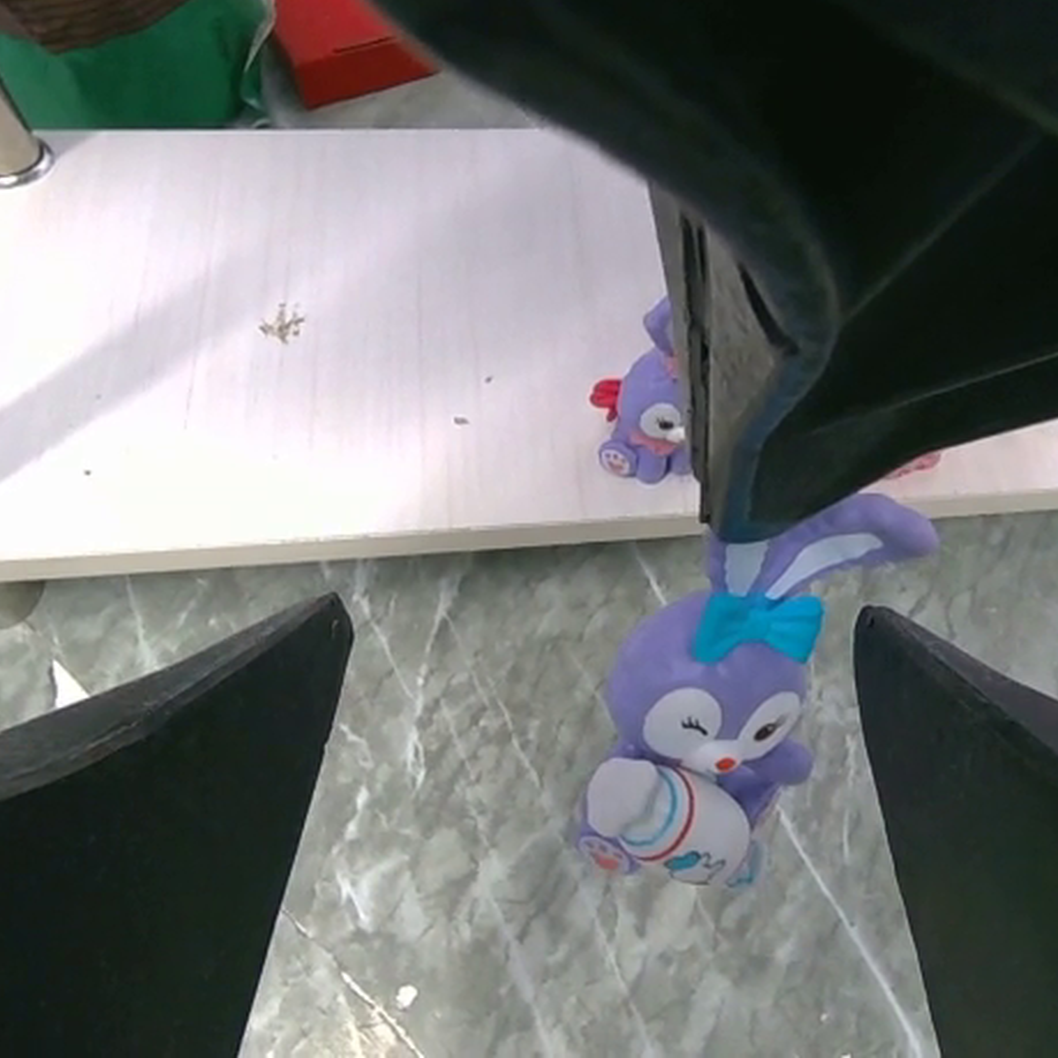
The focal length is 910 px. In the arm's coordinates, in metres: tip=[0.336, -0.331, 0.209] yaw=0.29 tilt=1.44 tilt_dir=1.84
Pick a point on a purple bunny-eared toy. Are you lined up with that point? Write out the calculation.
Purple bunny-eared toy: at (706, 690)
Where the gripper would land if it went straight down: (597, 617)
Gap right in the picture ≈ 0.019 m
Gap up in the picture ≈ -0.011 m
Picture right, in the arm's axes = (cos(yaw), sin(yaw)) = (cos(0.29), sin(0.29)) = (0.958, 0.286)
Picture up, in the arm's axes = (-sin(yaw), cos(yaw)) = (-0.286, 0.958)
Move = gap right · picture right + gap up · picture up = 0.019 · (0.958, 0.286) + (-0.011) · (-0.286, 0.958) = (0.021, -0.005) m
Target = tip + move = (0.336, -0.331) + (0.021, -0.005) = (0.357, -0.336) m
Length of the move = √(0.021² + (-0.005)²) = 0.022 m
Lined up (within 0.02 m)? 0.022 ≥ 0.02, so no
